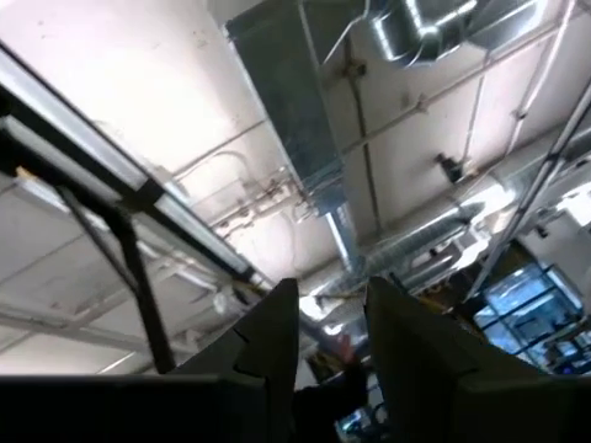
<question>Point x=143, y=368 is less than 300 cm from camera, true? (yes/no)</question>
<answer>No.</answer>
